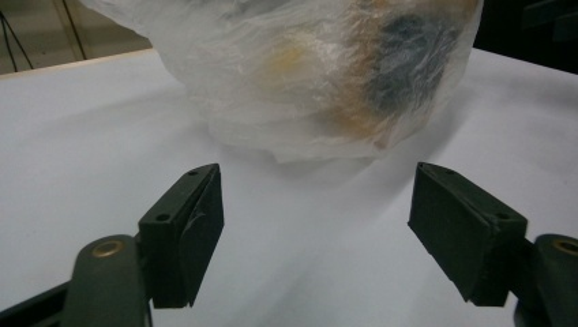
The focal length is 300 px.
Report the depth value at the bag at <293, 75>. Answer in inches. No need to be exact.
roughly 8 in
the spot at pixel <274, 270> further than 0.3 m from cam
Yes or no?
no
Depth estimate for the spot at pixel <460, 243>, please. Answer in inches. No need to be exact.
roughly 3 in
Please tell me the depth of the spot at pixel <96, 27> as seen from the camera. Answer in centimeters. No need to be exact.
roughly 129 cm
